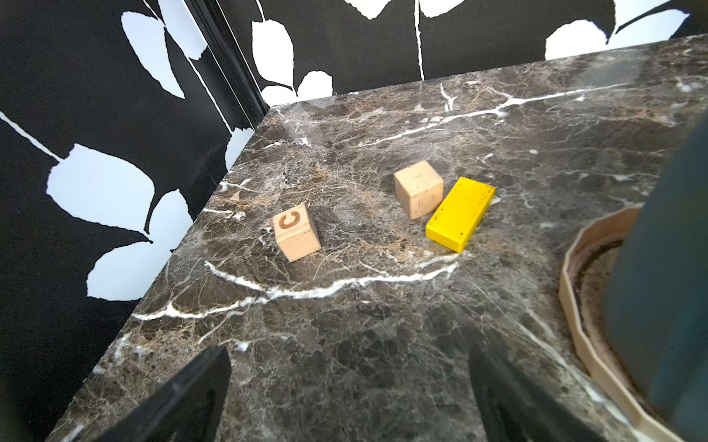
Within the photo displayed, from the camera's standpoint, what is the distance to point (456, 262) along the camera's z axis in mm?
179

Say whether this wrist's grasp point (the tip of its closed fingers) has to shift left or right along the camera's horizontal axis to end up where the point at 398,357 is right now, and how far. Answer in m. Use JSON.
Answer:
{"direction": "right", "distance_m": 0.031}

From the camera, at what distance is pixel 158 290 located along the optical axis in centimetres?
23.6

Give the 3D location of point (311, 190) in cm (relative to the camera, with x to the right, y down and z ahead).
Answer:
(-4.0, -2.5, 27.1)

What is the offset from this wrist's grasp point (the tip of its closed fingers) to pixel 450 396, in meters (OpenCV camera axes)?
(0.055, 0.042, 0.039)

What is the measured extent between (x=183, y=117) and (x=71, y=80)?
0.366 ft

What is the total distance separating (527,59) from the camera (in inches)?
13.57

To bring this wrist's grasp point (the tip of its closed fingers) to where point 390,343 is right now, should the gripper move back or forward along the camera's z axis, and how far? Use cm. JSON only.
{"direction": "forward", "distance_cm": 6.2}

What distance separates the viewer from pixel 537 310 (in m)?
0.148

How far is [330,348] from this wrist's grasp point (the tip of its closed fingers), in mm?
78

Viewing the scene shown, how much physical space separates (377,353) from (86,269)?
28.3 centimetres

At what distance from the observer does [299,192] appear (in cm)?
27.4

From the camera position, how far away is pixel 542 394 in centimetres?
7.0

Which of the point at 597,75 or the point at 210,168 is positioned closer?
the point at 597,75

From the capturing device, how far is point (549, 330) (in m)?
0.141

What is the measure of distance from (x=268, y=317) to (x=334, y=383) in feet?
0.226

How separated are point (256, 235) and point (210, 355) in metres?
0.174

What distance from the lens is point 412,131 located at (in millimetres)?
291

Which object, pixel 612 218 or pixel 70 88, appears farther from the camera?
pixel 70 88

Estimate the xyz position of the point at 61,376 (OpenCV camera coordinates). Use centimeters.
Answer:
(-25.3, 13.5, 21.9)

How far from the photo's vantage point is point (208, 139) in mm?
375

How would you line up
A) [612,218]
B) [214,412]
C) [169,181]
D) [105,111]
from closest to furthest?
[214,412] < [612,218] < [105,111] < [169,181]

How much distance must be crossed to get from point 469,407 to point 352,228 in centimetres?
13.8

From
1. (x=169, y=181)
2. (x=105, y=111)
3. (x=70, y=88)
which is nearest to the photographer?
(x=70, y=88)

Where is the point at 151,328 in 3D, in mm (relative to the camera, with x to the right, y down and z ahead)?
(-166, 90, 210)

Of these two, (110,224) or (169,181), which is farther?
(169,181)

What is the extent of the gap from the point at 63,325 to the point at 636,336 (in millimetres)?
398
